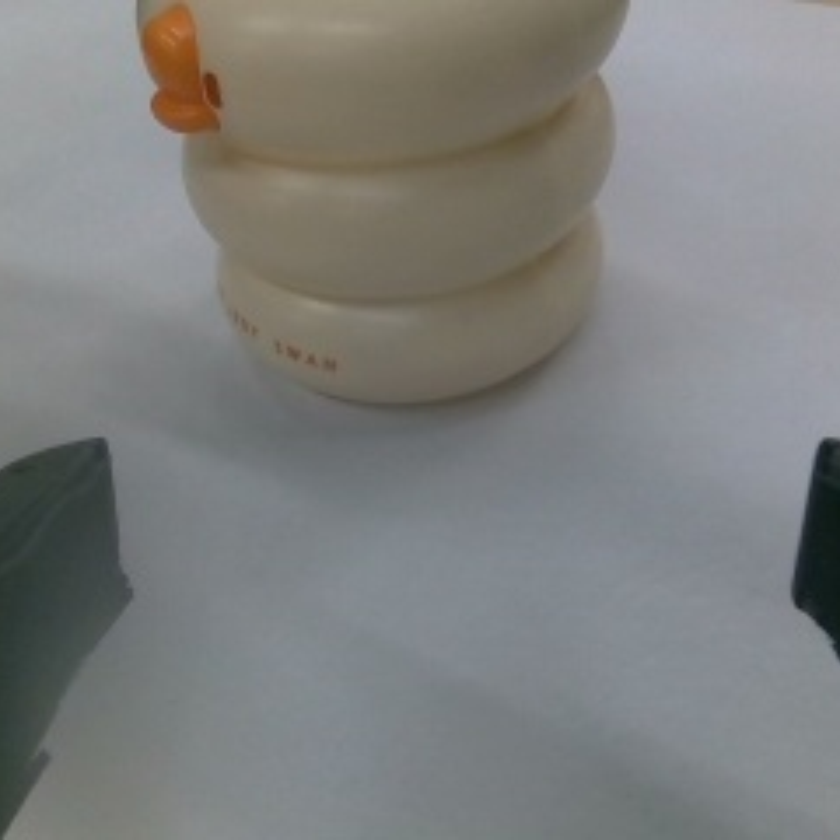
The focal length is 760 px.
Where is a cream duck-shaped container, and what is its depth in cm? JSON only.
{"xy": [397, 124], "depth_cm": 13.5}
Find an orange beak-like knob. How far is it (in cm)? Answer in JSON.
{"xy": [183, 99], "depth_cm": 14.0}
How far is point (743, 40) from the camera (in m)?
0.322
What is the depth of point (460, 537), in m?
0.163
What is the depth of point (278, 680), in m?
0.145
